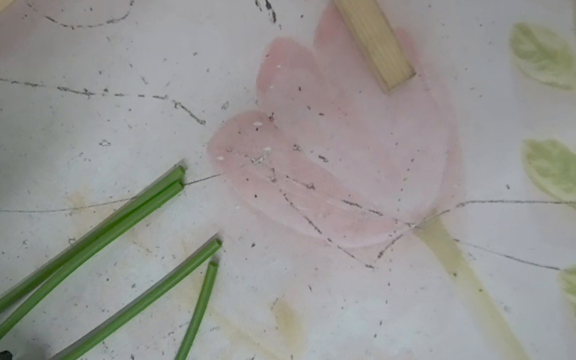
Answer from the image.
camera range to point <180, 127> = 21 centimeters
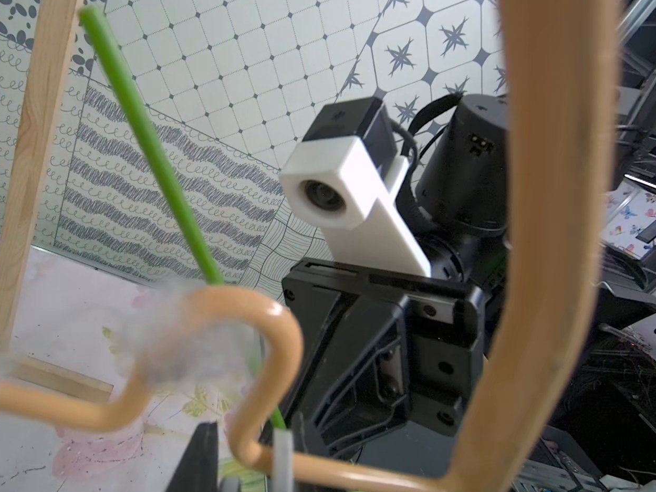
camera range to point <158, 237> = 61 centimeters
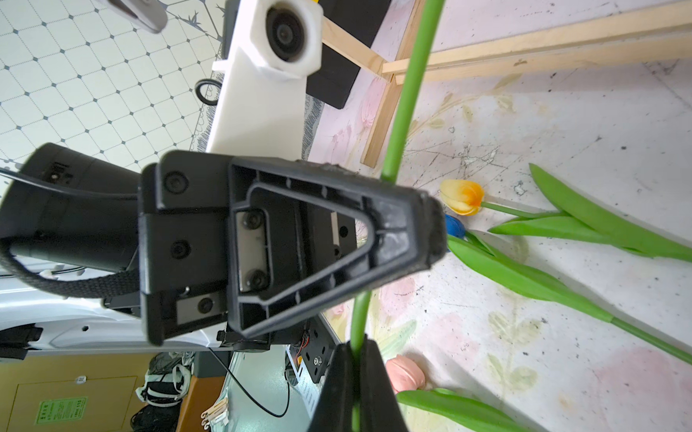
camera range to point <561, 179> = 21 centimeters
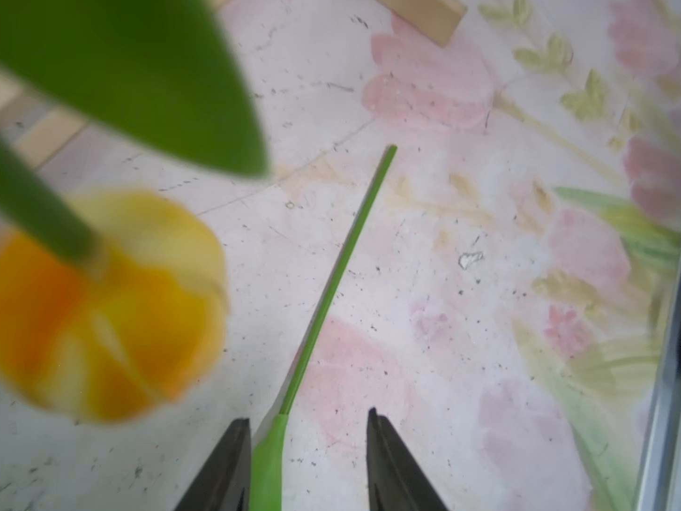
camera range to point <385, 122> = 22 centimeters
